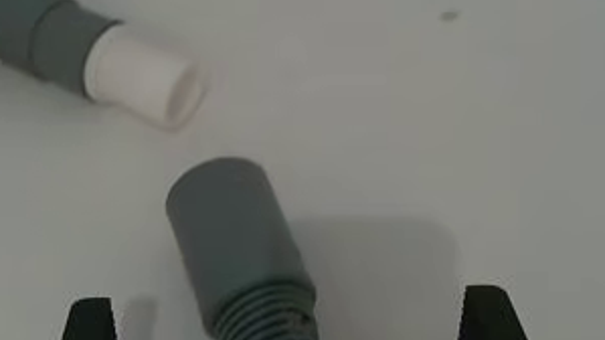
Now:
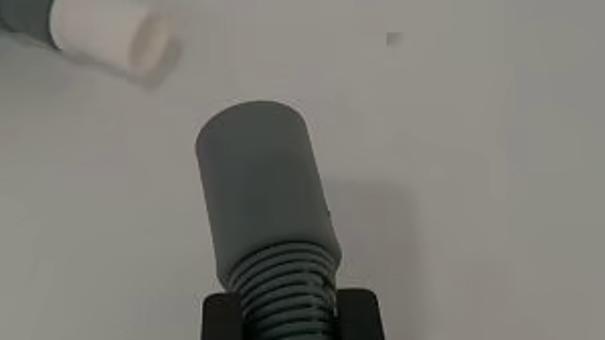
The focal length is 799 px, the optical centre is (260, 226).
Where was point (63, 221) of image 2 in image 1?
[111, 210]
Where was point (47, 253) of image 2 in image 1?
[95, 243]
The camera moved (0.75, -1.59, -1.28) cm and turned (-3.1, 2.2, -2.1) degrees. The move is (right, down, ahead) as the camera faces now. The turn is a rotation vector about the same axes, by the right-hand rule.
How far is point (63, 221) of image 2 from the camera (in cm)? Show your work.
Same point in image 1: (111, 210)
Lens distortion: small
Without the rotation = (111, 210) rotated by (3.1, -2.2, 2.1) degrees = (80, 160)
Shift in y = 160 - 221 = -61 px
Pixels from centre = 160 - 226 = -66 px
Depth = (focal length * move down - pixels from centre * move ahead) / shift = (799 * (-1.59) - (-66) * (-1.28)) / (-61) = (-1270.41 - 84.48) / (-61) = -1354.89 / (-61) = 22.2 cm
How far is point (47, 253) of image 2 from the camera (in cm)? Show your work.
Same point in image 1: (95, 243)
Lens distortion: small
Without the rotation = (95, 243) rotated by (3.1, -2.2, 2.1) degrees = (63, 193)
Shift in y = 193 - 253 = -60 px
Pixels from centre = 193 - 226 = -33 px
Depth = (focal length * move down - pixels from centre * move ahead) / shift = (799 * (-1.59) - (-33) * (-1.28)) / (-60) = (-1270.41 - 42.24) / (-60) = -1312.65 / (-60) = 21.9 cm
